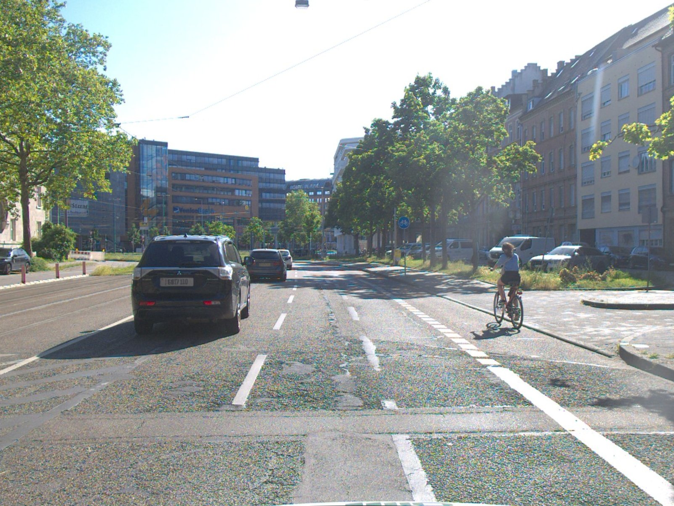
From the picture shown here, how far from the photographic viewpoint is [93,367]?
8998 mm

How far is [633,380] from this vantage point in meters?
8.25

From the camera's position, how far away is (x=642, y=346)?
10219 mm

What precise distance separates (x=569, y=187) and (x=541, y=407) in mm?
58595

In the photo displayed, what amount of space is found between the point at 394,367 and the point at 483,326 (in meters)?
5.31

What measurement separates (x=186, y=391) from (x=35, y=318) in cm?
903

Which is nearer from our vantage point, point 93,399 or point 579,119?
point 93,399

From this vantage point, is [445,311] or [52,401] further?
[445,311]

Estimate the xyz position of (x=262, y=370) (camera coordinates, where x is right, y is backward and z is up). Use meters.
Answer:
(-0.95, -8.70, -1.42)

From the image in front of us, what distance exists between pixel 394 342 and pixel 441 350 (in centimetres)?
98

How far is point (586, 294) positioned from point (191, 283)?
1462 centimetres

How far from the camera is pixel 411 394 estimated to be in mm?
7443

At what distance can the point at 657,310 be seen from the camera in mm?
16194

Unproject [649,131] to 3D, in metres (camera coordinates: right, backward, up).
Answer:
(5.44, -11.63, 2.01)

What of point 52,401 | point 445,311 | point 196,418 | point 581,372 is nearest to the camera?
point 196,418

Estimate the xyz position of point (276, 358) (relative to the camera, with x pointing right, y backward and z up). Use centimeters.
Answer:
(-85, -974, -143)

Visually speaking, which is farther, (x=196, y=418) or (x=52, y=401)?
(x=52, y=401)

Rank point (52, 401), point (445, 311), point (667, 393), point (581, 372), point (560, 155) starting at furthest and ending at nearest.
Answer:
point (560, 155)
point (445, 311)
point (581, 372)
point (667, 393)
point (52, 401)

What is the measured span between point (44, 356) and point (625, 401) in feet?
25.5

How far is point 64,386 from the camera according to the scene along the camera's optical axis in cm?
790

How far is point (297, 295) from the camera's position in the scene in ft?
69.8

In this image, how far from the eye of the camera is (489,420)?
6.34 meters

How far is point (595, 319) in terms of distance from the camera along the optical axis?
14.8m
